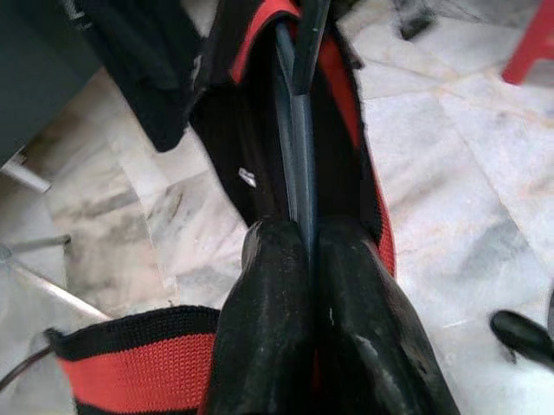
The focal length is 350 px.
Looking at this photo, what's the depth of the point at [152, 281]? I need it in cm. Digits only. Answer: 101.6
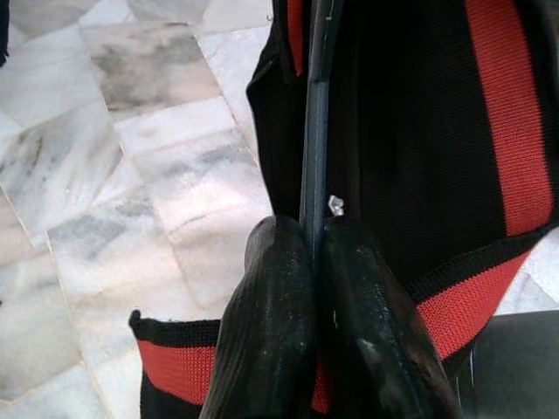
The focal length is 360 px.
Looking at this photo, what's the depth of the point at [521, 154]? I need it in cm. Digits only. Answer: 9.1
